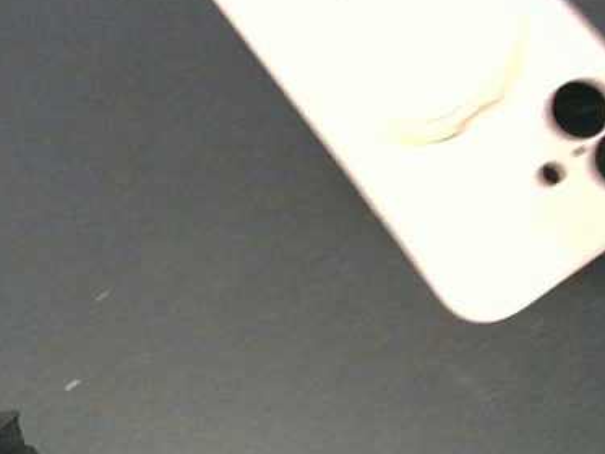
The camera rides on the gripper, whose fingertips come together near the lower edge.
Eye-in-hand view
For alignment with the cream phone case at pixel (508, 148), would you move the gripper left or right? Right.
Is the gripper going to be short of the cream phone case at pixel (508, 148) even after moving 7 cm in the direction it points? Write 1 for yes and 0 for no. 1
